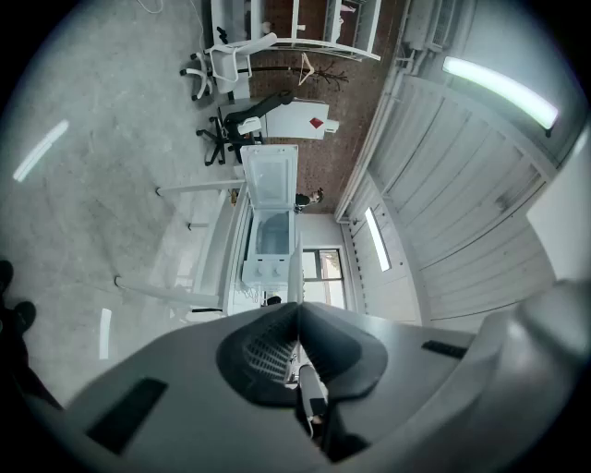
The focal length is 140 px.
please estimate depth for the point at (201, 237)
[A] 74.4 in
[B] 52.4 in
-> B
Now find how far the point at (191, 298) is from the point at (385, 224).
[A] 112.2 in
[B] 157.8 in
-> A
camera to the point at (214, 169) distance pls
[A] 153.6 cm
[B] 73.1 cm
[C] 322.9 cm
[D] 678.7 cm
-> A
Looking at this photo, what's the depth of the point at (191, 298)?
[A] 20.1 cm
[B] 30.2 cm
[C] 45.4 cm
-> C
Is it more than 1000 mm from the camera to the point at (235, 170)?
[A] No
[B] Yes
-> B
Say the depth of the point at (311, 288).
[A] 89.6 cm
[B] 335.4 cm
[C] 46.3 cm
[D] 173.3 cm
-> B
